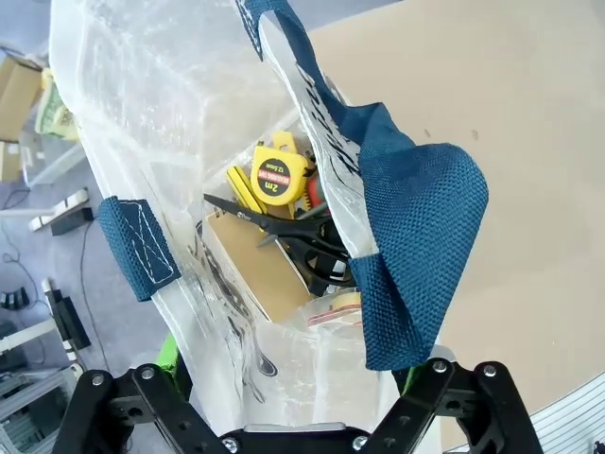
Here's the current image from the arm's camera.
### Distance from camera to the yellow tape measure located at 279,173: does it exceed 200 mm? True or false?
true

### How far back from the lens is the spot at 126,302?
approximately 1448 mm

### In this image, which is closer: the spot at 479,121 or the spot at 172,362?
the spot at 172,362

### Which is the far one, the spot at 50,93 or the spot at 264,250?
the spot at 50,93

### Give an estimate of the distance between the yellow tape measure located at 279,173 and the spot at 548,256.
approximately 367 mm

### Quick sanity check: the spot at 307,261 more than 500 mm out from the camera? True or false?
false

